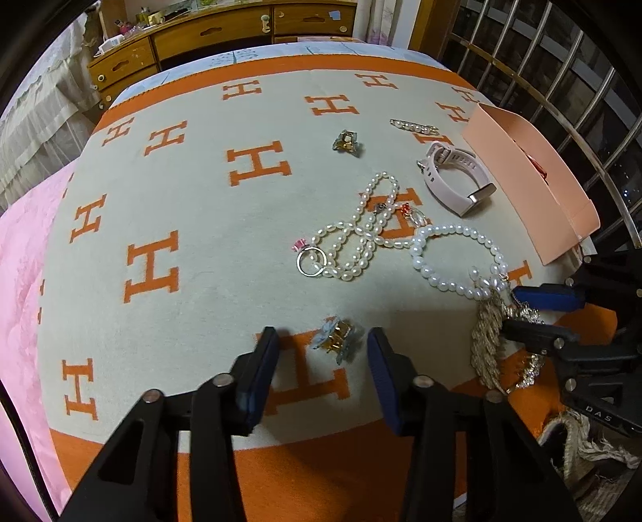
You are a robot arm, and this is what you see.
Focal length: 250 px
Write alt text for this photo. Black robotic grippers reach over a patterned cloth holding pearl jewelry, small hair clips, a pale watch and an open pink box.
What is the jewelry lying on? It is lying on a pale cloth with an orange border and a repeated orange letter H.
Distance from the spot at (x=224, y=221) to the pearl hair pin at (x=413, y=126), in cm? Return JSON. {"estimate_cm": 20.1}
Is distance camera to the pearl hair pin at (x=413, y=126) smaller than 40 cm? Return JSON. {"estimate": true}
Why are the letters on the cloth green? The letters on the cloth are orange, not green.
